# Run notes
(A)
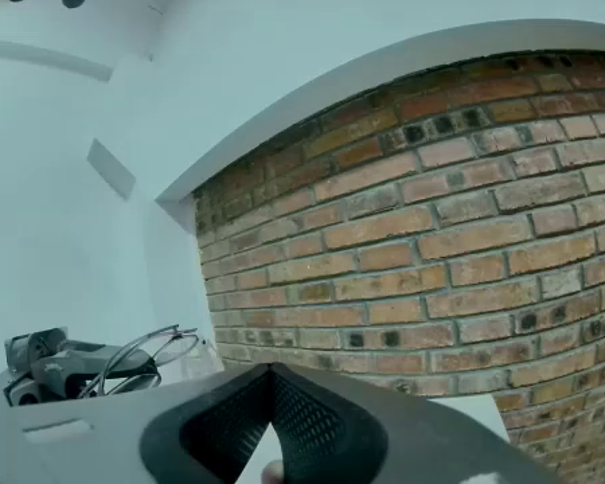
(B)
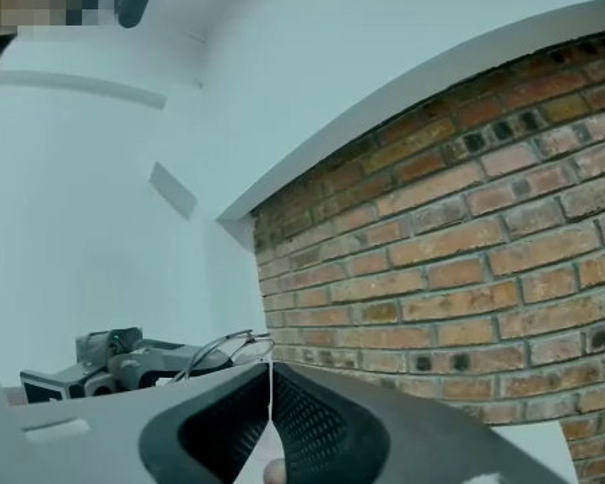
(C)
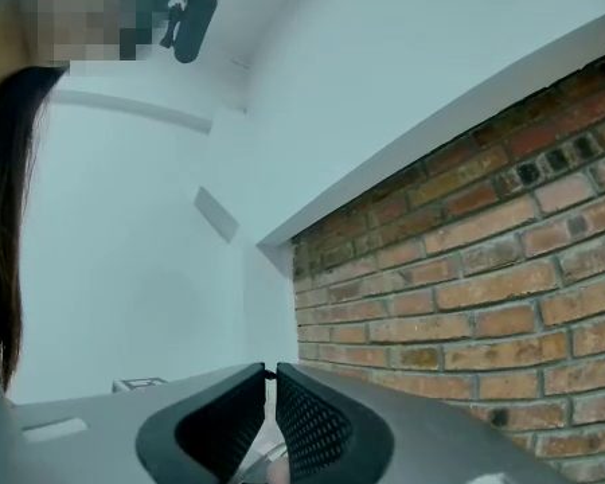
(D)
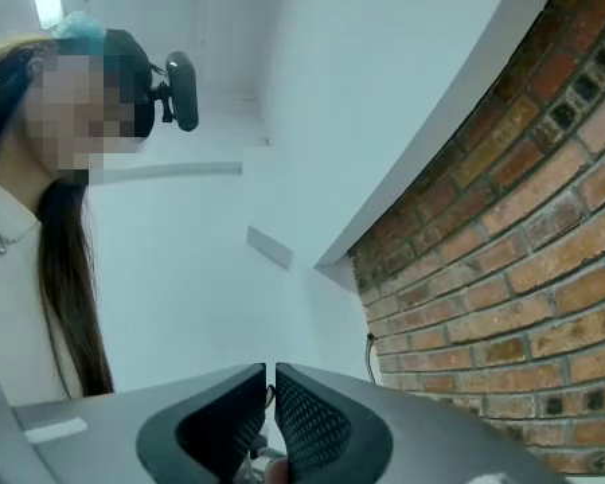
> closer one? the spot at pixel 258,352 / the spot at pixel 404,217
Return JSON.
{"answer": "spot at pixel 404,217"}
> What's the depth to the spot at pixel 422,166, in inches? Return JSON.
{"answer_in": 16.6}
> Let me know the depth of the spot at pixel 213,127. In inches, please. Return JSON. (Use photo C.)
{"answer_in": 38.4}
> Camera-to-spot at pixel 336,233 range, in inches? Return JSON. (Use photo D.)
{"answer_in": 24.2}
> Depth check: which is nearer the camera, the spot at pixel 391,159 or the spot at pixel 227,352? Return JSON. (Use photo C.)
{"answer": "spot at pixel 391,159"}
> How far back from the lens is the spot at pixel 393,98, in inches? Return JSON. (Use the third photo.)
{"answer_in": 14.5}
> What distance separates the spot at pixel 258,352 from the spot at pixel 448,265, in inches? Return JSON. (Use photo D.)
{"answer_in": 26.7}
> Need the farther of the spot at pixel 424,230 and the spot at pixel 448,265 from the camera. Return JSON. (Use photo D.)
{"answer": "spot at pixel 424,230"}
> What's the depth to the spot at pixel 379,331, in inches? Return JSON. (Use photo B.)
{"answer_in": 17.2}
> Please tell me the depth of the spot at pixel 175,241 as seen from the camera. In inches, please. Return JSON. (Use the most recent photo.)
{"answer_in": 32.5}
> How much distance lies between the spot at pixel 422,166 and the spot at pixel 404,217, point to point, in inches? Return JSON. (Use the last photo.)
{"answer_in": 6.8}
